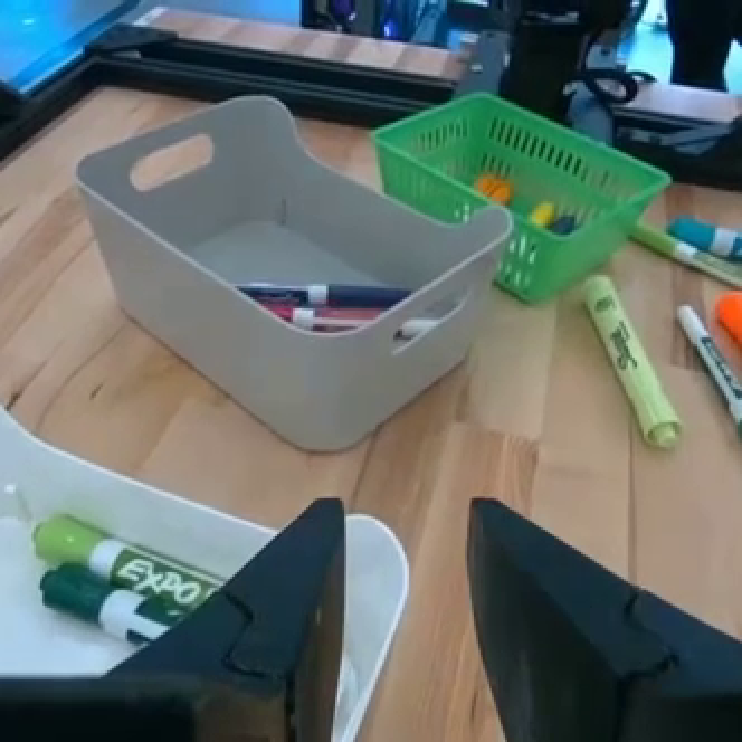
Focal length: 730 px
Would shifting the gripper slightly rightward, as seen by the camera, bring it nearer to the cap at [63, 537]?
no
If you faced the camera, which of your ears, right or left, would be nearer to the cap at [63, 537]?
right
